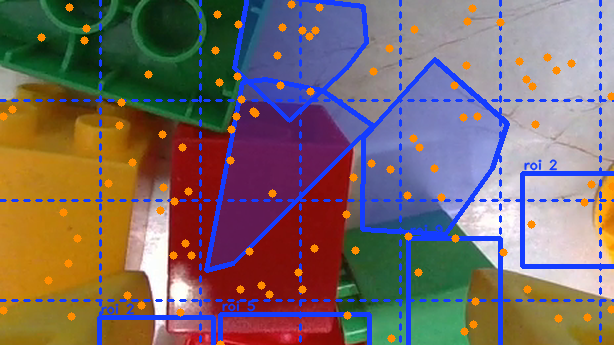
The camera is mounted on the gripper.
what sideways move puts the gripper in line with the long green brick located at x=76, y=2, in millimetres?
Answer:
left: 46mm
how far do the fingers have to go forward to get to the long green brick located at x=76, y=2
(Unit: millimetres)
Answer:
32mm
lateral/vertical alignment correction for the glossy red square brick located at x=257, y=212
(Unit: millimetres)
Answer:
left: 9mm, then up: 14mm
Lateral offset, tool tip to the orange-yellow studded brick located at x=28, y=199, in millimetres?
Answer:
left: 47mm
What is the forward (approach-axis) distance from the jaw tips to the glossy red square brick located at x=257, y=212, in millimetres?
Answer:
6mm
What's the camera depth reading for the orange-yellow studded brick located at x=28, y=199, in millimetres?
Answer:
86mm
